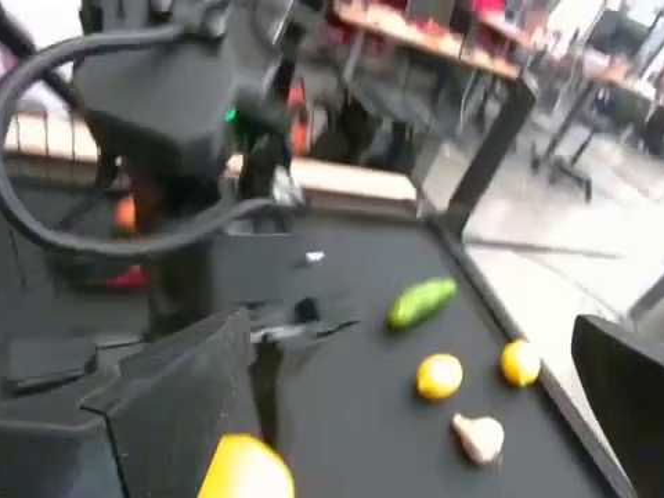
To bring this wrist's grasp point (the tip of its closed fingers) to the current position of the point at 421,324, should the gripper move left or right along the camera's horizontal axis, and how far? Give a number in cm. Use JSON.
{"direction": "right", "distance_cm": 11.7}

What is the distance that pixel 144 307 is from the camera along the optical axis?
0.558m

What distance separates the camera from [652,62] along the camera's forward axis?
4.007 metres

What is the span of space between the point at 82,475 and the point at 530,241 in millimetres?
3284

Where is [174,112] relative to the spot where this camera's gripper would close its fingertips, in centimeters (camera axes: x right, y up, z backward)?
(-8.8, 7.7, -9.1)

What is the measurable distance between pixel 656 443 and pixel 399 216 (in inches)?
32.52

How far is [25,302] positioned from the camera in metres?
0.521

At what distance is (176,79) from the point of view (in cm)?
20.2

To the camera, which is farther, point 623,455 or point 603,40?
point 603,40

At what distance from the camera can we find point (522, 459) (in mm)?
539

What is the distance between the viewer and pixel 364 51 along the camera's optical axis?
11.717ft

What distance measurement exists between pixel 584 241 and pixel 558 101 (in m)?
1.644

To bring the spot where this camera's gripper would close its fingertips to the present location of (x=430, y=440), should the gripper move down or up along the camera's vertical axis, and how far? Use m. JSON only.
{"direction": "down", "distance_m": 0.211}

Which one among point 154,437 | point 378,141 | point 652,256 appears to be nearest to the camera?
point 154,437

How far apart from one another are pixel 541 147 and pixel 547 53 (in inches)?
44.00

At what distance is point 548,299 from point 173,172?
2.686 metres

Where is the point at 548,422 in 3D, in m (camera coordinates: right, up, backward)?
(0.304, -0.244, -0.600)

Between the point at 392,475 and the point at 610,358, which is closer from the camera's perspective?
the point at 610,358

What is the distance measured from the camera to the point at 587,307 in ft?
8.402

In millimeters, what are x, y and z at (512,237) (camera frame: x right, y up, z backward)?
(1248, 81, -2991)

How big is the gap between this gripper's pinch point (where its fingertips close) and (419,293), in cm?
57.7

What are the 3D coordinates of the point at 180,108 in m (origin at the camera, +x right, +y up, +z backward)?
(-0.065, 0.060, -0.200)

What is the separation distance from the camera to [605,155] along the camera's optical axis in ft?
15.423

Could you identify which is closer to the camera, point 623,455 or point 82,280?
point 623,455

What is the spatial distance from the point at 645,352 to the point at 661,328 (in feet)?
10.646

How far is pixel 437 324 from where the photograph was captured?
27.26 inches

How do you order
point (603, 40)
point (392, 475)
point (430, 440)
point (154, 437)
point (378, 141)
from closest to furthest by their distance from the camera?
point (154, 437) < point (392, 475) < point (430, 440) < point (378, 141) < point (603, 40)
